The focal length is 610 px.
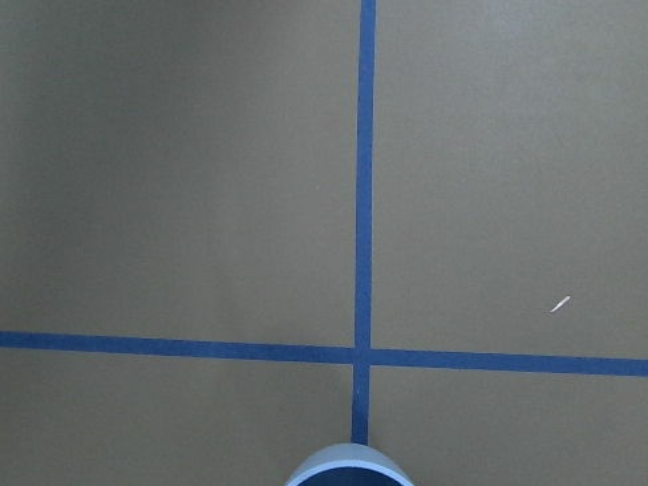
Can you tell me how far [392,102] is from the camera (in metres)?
0.397

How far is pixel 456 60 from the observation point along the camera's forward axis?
399 mm

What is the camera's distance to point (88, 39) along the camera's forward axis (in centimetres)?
40.9

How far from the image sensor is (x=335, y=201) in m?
0.389

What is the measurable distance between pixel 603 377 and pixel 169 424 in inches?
10.37

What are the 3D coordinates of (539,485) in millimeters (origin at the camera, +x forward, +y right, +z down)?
(362, 127, 143)

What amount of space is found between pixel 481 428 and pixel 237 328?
0.159 meters

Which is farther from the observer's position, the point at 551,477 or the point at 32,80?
the point at 32,80

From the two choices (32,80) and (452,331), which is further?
(32,80)

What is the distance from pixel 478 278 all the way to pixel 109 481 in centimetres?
25.6

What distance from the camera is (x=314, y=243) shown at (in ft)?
1.265

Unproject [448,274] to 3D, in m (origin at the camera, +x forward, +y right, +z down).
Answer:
(0.381, 0.077, 0.019)

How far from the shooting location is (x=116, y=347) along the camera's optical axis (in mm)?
380

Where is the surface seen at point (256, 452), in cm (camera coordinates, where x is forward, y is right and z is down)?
(36.9, -4.0, 12.6)

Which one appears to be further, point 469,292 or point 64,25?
point 64,25

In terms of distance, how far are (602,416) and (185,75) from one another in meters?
0.336

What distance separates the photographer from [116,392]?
0.377 meters

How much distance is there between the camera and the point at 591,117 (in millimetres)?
391

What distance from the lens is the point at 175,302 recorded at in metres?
0.383

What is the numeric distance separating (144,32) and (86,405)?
244 millimetres

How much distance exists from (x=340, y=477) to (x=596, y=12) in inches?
13.25
